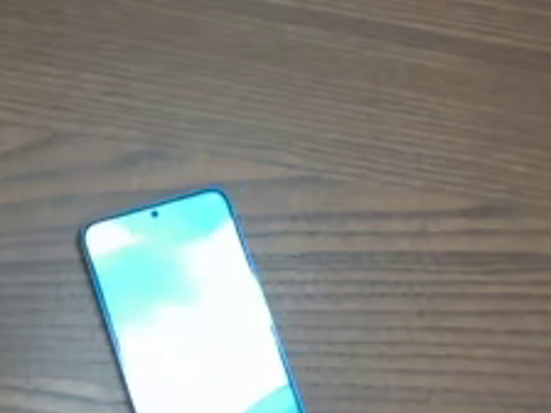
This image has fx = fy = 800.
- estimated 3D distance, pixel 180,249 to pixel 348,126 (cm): 12
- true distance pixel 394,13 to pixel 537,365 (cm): 20
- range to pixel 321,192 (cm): 42
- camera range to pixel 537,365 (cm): 43
